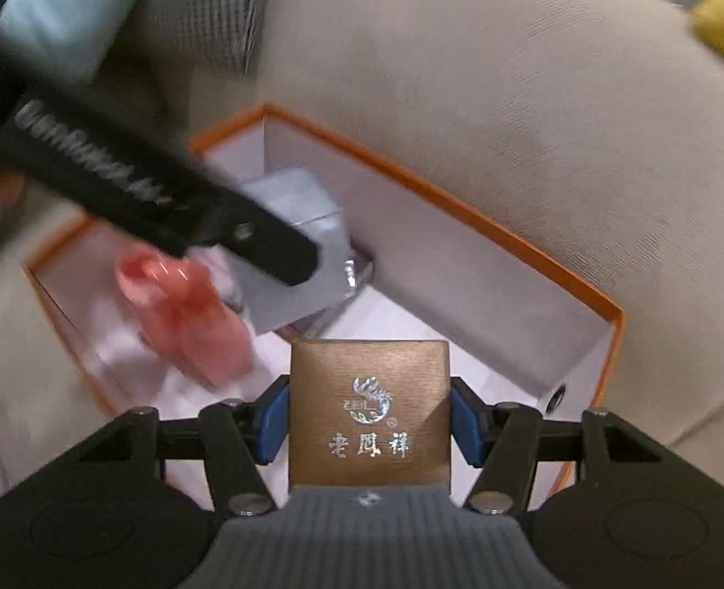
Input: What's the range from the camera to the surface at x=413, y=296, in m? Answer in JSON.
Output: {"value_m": 0.293}
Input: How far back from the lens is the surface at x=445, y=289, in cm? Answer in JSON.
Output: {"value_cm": 26.8}
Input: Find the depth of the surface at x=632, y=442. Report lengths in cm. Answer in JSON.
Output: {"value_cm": 6.9}
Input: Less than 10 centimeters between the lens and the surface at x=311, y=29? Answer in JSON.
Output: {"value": false}
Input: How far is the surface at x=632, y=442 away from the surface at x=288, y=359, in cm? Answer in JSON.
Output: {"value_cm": 23.7}
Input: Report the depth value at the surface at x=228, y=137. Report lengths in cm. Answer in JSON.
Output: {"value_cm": 27.0}
